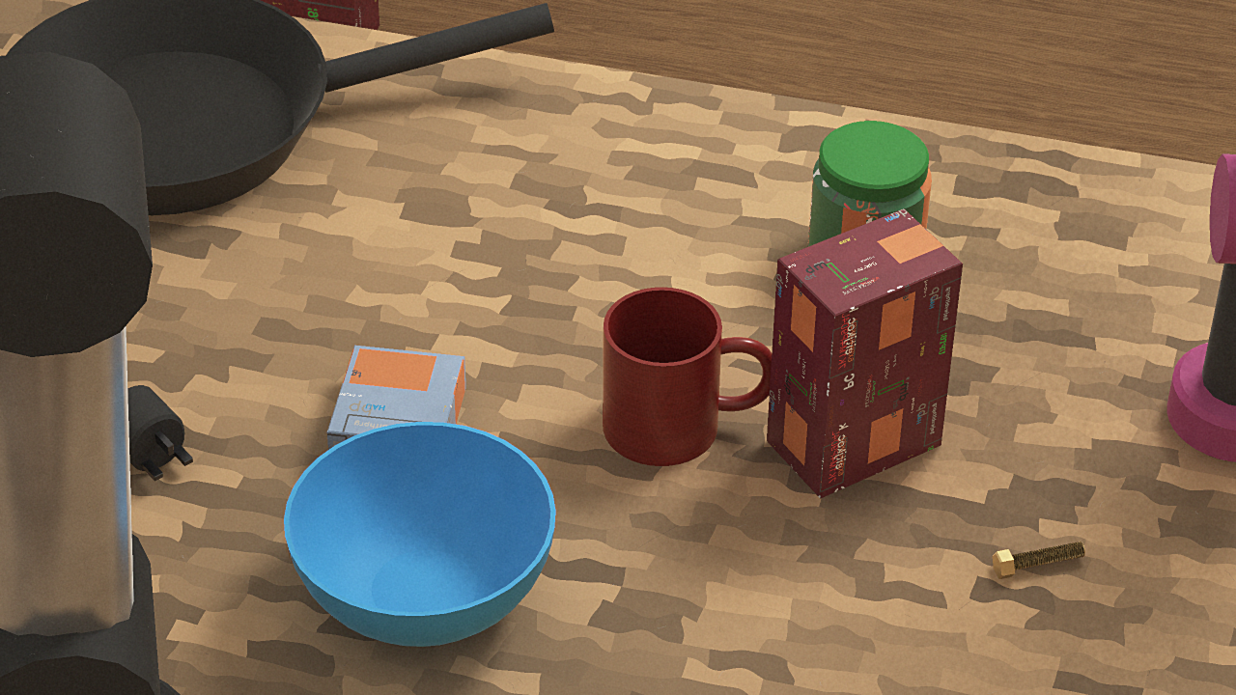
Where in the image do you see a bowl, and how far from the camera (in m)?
(420, 531), 1.724 m

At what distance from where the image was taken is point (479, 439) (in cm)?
170.6

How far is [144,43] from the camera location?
2093mm

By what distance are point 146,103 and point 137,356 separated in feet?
0.895

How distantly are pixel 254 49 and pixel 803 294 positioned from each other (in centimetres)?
58.8

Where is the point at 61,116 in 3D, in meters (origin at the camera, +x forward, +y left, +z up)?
(1.278, 0.255, 0.106)

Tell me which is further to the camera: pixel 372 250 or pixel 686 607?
pixel 372 250

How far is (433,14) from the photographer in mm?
3491

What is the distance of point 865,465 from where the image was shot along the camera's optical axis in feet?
5.782

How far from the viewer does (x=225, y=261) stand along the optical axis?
1925 millimetres

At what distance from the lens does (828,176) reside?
185.4 centimetres

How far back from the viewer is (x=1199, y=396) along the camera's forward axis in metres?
1.780

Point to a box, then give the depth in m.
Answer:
[861,351], 1.689 m

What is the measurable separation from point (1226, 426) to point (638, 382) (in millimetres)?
374

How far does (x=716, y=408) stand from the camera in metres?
1.782

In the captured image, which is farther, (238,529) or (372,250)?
(372,250)

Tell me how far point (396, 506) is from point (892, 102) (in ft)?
5.745

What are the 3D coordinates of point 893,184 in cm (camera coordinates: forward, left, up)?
(184.1, -18.2, 10.7)
